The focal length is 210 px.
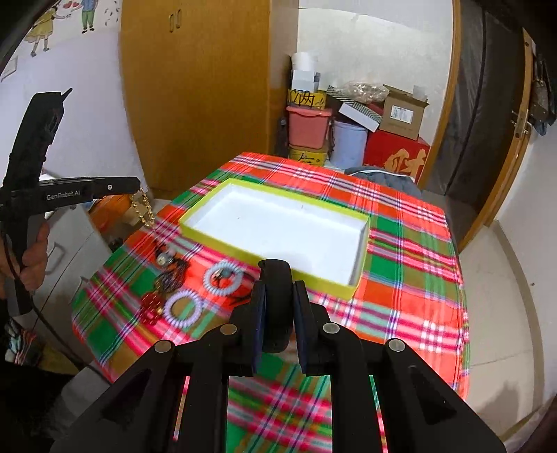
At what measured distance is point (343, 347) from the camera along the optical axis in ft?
0.20

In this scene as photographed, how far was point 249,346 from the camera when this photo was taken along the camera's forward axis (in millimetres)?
67

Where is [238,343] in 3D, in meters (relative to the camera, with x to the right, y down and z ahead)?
(-0.014, 0.039, 0.069)

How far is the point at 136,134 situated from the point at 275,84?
80.9 cm

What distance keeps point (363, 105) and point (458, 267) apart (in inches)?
36.05

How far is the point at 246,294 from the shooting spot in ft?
0.87

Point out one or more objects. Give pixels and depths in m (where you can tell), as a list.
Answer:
- wooden wardrobe [195,87]: 0.702 m
- plaid-covered table [400,279]: 0.285 m
- gold bead chain [143,209]
- open door [487,139]
- black bracelet [277,307]

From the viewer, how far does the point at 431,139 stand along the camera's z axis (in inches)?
39.84

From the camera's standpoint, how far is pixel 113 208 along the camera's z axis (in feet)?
2.40

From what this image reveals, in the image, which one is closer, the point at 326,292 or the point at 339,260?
the point at 326,292

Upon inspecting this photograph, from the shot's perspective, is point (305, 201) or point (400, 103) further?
point (400, 103)

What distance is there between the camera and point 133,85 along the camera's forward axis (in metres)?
0.70

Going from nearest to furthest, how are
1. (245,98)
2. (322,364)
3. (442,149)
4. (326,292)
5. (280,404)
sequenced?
(322,364)
(280,404)
(326,292)
(245,98)
(442,149)

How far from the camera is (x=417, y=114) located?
0.85 m

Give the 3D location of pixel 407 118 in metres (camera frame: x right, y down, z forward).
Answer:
(0.708, -0.629, 0.886)

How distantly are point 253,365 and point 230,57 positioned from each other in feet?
2.97

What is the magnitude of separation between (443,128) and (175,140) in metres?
1.58

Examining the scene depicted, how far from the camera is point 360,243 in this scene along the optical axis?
33.5 cm
